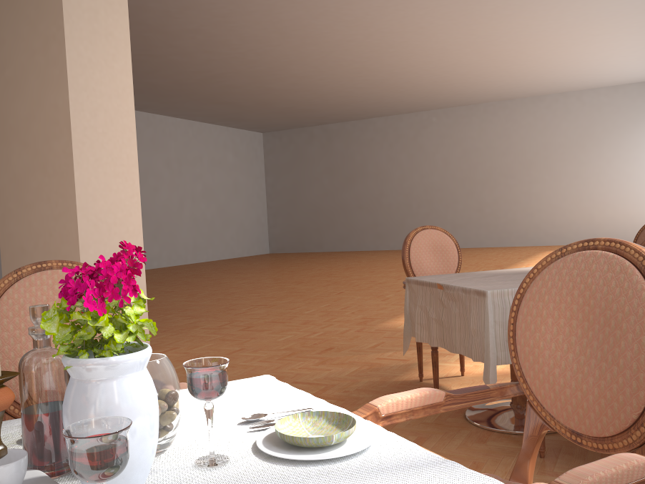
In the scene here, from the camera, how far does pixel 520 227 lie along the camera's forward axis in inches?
684

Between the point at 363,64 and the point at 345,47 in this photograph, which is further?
the point at 363,64

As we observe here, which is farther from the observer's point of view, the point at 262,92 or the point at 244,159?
the point at 244,159

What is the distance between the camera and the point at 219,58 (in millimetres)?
11407

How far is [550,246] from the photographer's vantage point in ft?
55.0

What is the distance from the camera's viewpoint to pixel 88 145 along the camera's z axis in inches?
185

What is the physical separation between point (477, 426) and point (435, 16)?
806 centimetres

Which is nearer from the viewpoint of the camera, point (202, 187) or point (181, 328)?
point (181, 328)

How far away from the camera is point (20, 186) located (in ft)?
15.9

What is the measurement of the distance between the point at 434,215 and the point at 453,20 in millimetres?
9022

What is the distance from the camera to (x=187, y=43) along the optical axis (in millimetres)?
10322

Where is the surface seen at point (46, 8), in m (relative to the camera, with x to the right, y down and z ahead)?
(-2.02, -1.70, 4.61)

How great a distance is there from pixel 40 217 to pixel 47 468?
437cm

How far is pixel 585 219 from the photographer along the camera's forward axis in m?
16.6

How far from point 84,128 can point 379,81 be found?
404 inches

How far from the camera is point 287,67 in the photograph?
12.3m

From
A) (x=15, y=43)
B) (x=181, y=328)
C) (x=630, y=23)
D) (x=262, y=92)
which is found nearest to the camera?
(x=15, y=43)

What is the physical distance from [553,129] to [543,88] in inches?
53.9

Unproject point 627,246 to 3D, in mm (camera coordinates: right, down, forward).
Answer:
(576, 8, 1206)

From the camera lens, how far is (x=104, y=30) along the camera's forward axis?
4.88 meters

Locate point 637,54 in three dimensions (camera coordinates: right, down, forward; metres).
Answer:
(6.36, -3.79, 12.94)

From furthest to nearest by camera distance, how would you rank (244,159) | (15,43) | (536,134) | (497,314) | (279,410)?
1. (244,159)
2. (536,134)
3. (15,43)
4. (497,314)
5. (279,410)

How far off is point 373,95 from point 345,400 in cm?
1300
